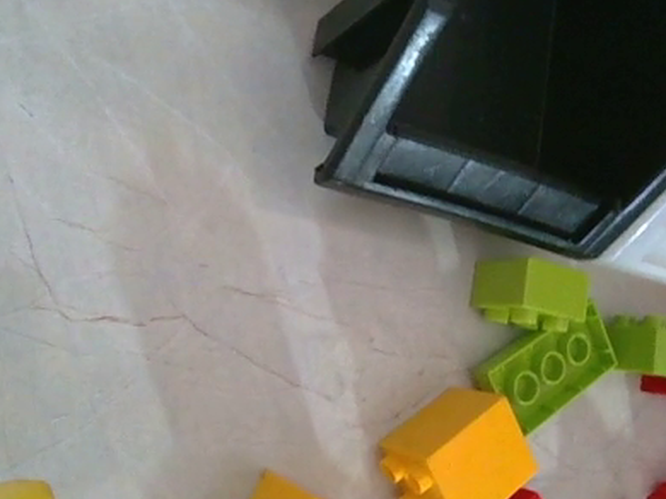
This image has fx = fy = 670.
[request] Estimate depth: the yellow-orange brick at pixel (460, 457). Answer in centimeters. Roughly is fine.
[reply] Roughly 22 cm.
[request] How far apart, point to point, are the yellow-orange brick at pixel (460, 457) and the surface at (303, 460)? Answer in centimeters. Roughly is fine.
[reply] Looks like 5 cm.
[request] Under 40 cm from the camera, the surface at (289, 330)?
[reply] Yes.
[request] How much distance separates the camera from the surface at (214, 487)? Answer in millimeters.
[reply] Close to 215 mm.
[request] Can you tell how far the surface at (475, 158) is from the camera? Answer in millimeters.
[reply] 216 mm from the camera.
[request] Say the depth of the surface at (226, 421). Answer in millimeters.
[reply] Its depth is about 218 mm.
